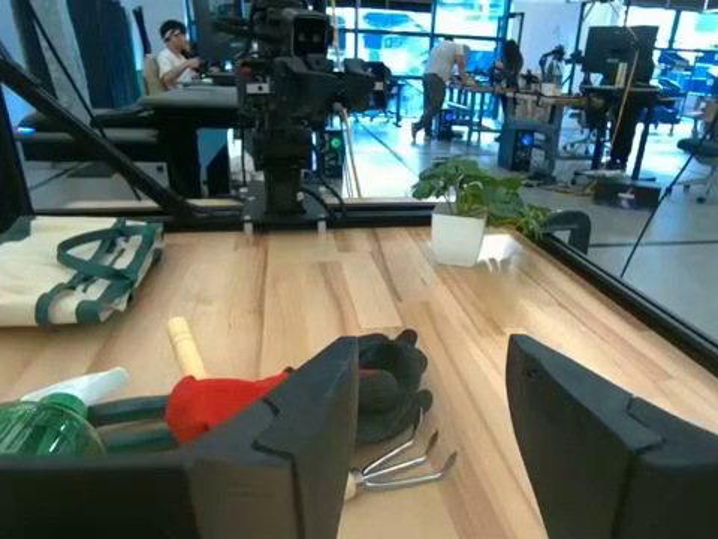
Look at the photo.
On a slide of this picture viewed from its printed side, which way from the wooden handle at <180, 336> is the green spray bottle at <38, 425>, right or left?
Left.
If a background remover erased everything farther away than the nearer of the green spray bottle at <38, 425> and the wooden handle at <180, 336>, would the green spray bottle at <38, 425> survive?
Yes.
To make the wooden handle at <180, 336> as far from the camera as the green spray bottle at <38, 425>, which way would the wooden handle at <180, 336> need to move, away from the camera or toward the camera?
Toward the camera.
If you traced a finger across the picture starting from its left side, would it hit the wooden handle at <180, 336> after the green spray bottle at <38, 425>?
Yes.
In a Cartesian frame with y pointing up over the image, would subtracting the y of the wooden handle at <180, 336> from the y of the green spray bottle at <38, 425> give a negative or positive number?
Negative.
